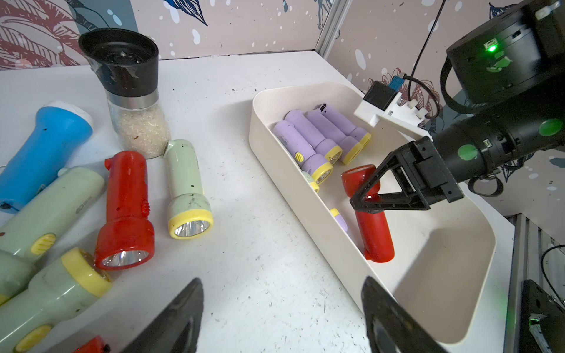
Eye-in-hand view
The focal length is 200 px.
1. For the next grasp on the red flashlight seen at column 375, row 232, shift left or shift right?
Right
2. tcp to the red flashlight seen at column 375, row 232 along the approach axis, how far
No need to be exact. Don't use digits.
One hundred thirty-two millimetres
